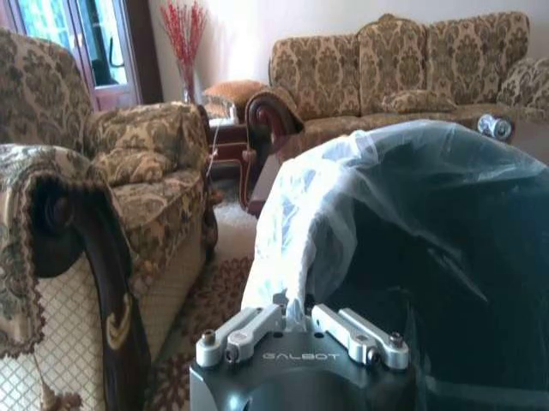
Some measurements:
Out of the spot at pixel [313, 334] and the spot at pixel [58, 270], closest to the camera is the spot at pixel [313, 334].
The spot at pixel [328, 36] lies at roughly 2.33 m from the camera.
The image puts the spot at pixel [165, 50] at a depth of 2.68 m.
The distance between the lens and the spot at pixel [507, 104] is 2.09 m.
Looking through the camera, the spot at pixel [123, 131] is about 1.35 m away.
The camera sees the spot at pixel [132, 36] at a depth of 2.31 m.
